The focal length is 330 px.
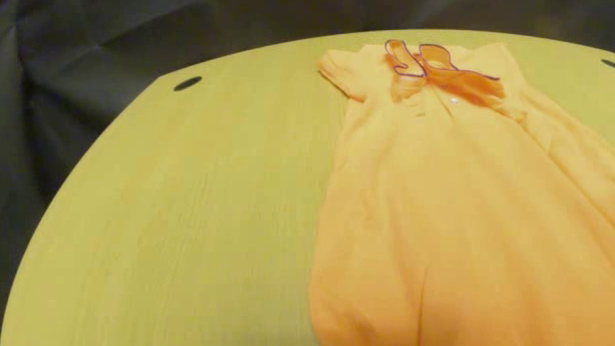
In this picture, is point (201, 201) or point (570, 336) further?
point (201, 201)

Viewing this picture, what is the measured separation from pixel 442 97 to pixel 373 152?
124mm

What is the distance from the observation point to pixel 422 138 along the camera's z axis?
25.4 centimetres

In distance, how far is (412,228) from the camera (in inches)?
7.20

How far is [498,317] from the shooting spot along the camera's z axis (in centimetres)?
12.3

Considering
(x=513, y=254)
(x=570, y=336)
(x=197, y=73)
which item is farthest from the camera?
(x=197, y=73)

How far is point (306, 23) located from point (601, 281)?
0.70 metres

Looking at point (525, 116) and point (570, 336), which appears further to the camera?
point (525, 116)

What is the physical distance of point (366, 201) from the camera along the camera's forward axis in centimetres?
21.1

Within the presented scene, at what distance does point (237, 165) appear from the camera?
28.4 centimetres

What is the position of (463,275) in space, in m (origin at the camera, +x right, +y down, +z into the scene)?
(0.084, 0.061, 0.148)

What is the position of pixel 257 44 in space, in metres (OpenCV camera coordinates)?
(-0.125, -0.334, 0.671)

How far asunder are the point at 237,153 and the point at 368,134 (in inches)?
4.81

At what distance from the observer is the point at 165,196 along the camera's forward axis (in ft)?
0.90

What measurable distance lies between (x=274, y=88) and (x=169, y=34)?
44.5 cm

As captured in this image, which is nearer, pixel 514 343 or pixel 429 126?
pixel 514 343

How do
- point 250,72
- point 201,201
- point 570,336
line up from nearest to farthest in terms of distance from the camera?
point 570,336, point 201,201, point 250,72

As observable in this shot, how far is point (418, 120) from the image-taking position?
278 millimetres

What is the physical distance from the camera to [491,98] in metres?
0.28

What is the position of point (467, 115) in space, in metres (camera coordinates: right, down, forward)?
(0.147, -0.069, 0.272)

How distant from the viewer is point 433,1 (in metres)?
0.56

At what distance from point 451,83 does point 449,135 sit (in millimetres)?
98

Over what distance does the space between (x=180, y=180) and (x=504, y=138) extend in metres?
0.29
